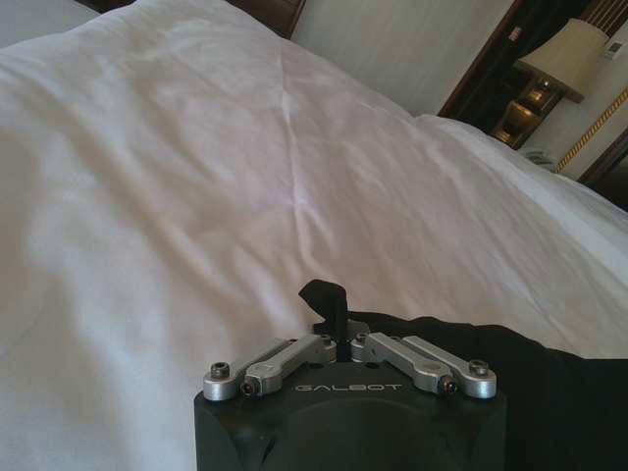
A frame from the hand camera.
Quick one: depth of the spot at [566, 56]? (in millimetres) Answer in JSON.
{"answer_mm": 2043}
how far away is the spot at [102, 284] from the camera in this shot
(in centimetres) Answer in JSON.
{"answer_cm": 19.4}
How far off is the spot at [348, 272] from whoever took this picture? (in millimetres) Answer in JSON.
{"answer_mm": 320}
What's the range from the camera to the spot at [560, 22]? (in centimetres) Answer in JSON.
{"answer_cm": 305.1}
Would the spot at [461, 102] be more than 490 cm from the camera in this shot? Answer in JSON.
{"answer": false}
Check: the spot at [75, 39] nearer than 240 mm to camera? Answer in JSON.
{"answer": false}
